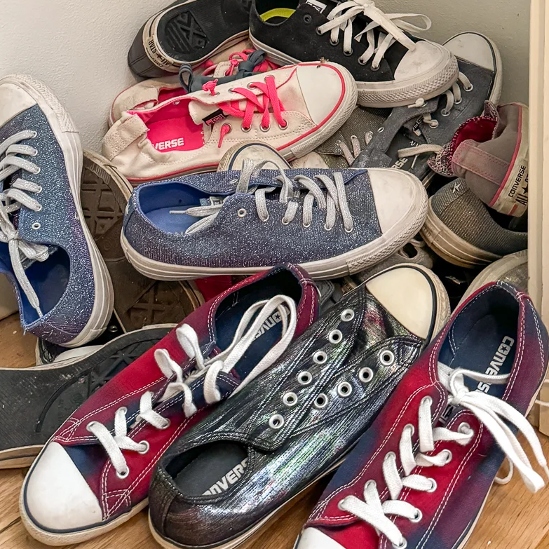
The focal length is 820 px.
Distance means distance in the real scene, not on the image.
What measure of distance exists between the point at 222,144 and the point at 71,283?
31 centimetres

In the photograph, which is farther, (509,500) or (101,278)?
(101,278)

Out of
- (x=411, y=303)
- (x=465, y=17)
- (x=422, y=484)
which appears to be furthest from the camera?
(x=465, y=17)

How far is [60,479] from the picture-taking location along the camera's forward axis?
0.85 m

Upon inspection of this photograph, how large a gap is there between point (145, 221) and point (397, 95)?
17.1 inches

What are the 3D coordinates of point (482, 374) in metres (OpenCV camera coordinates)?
(0.21, 0.10, 0.84)

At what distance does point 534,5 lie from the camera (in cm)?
79

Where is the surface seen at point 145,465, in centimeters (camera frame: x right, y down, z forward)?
(-14, 20, 87)

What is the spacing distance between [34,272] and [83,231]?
0.28 feet

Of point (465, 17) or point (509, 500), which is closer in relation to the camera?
point (509, 500)

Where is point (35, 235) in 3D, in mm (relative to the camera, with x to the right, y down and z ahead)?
(-318, -52, 1091)

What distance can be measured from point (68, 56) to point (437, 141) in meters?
0.58

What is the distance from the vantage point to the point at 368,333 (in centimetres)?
89

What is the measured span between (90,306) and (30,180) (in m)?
0.20

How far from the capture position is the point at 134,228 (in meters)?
1.04

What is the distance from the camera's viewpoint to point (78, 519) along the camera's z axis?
0.84 metres

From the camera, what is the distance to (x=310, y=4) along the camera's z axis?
49.1 inches

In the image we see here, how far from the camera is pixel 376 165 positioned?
47.6 inches

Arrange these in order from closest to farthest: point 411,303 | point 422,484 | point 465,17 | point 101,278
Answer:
point 422,484 < point 411,303 < point 101,278 < point 465,17

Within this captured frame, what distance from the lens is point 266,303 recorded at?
906 millimetres

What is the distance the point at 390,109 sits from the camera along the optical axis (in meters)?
1.24

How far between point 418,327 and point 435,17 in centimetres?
67

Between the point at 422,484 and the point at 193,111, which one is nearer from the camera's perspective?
the point at 422,484
